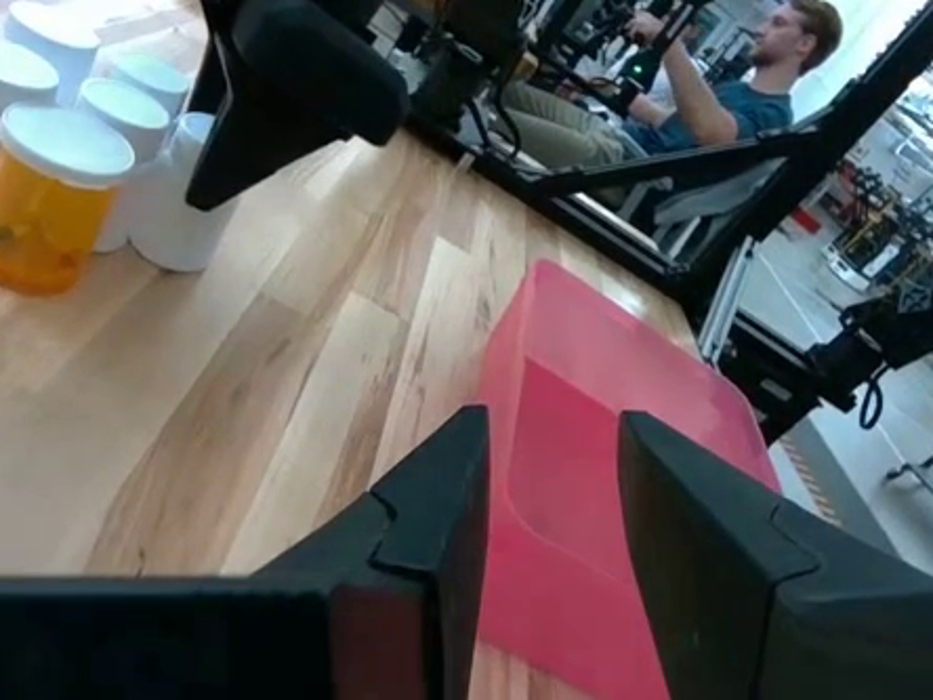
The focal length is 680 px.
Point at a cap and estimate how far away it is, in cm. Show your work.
Position in the image: (110, 99)
Edge pixels: (90, 79), (161, 145)
Size in the image = √((161 - 90)² + (145 - 79)²) = 97 px
Physical size ≈ 4.0 cm
Depth = focal length × physical size / size in the image = 680 × 4.0 / 97 = 28.0 cm
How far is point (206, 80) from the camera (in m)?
0.335
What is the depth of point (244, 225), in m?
0.412
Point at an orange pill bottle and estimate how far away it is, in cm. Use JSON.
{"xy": [64, 165], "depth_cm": 24.9}
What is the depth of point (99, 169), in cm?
25.9
